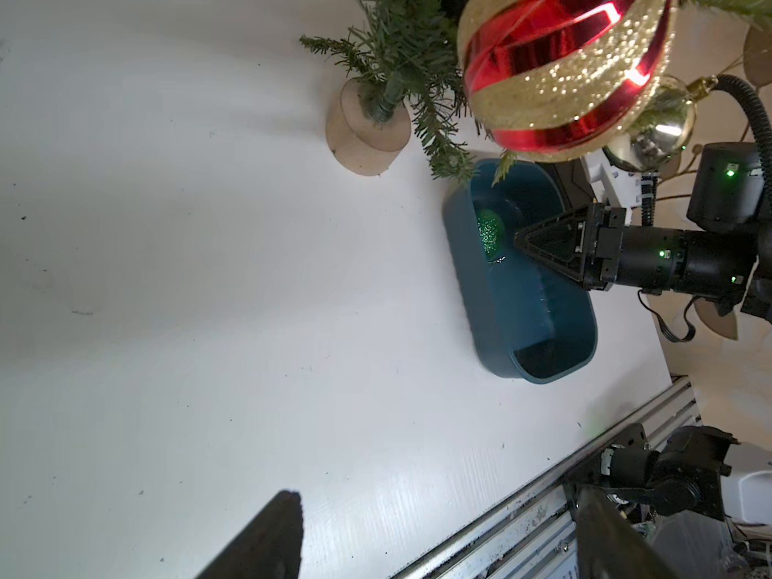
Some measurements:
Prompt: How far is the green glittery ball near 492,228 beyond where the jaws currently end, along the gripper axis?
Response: 41.0 centimeters

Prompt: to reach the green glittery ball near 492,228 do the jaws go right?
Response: Yes

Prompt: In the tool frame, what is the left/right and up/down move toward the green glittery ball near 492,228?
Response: 6.8 centimeters right; 5.2 centimeters down

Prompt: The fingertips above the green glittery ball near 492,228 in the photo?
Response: No

